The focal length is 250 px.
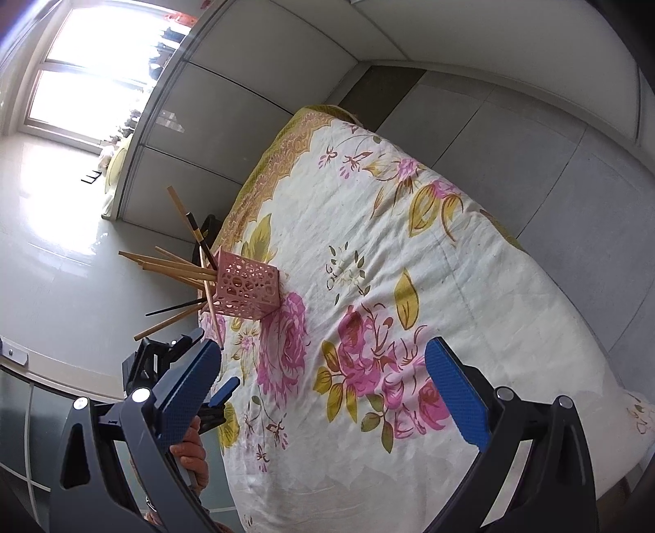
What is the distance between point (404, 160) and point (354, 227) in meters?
0.095

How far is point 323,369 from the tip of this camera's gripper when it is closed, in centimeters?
14.9

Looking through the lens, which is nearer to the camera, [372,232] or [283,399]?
[372,232]

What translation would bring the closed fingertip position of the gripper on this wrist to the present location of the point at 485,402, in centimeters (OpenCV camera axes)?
(5.3, 0.7, -6.7)

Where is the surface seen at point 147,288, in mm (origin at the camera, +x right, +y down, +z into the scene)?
(-687, 66, 817)

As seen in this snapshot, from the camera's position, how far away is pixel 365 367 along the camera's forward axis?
22.1 cm

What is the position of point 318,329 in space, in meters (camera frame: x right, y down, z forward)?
(-0.006, 0.066, 0.284)

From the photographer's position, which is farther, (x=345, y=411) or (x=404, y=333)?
(x=345, y=411)

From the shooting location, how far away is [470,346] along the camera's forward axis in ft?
0.497

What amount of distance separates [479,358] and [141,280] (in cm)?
107.0

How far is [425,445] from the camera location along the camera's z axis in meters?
0.150

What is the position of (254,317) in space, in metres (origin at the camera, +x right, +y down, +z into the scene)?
(-0.109, 0.074, 0.385)

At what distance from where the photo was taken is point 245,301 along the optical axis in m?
0.328

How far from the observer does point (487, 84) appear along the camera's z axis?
0.454m

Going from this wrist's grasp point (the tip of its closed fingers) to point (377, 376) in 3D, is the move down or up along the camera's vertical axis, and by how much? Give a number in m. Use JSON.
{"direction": "down", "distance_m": 0.057}

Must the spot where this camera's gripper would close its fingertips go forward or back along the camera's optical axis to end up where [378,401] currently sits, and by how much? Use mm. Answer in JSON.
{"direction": "forward", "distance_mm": 69}

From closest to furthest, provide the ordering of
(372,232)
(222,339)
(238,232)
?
1. (372,232)
2. (222,339)
3. (238,232)

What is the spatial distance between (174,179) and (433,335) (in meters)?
1.156

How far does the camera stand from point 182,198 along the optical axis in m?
1.009

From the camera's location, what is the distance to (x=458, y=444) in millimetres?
131

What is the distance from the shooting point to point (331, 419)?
0.231 meters

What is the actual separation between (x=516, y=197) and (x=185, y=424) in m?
0.589

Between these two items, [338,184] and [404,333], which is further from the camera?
[338,184]

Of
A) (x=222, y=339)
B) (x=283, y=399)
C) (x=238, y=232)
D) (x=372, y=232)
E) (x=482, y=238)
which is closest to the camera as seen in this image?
(x=482, y=238)

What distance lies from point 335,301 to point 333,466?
7.26 inches

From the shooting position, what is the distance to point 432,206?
0.206m

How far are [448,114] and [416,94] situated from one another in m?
0.193
